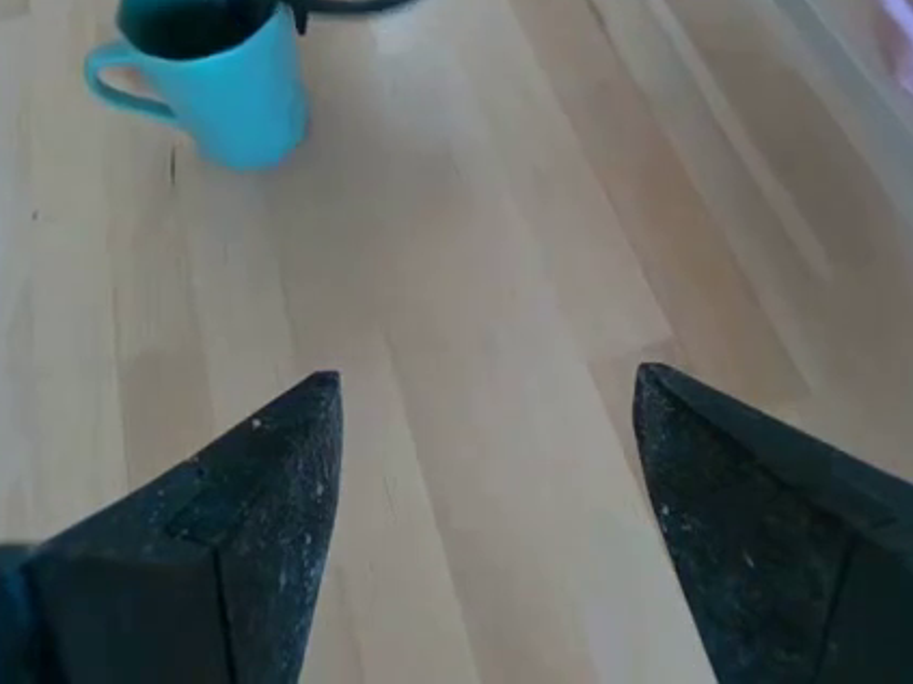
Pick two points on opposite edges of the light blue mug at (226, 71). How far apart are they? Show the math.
Actual span: about 11.3 cm
Edges: (117, 11), (306, 116)
Span in the image = sqrt((306 - 117)^2 + (116 - 11)^2) = 216 px
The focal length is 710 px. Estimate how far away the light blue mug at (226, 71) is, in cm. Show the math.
Distance from the camera = focal length * actual span / span in the image = 710 * 11.3 / 216 = 37.1 cm
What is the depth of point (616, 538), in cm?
31.2
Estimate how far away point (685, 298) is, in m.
0.361
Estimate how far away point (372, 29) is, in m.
0.471
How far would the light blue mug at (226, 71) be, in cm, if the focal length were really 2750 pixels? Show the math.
Distance from the camera = focal length * actual span / span in the image = 2750 * 11.3 / 216 = 143.9 cm
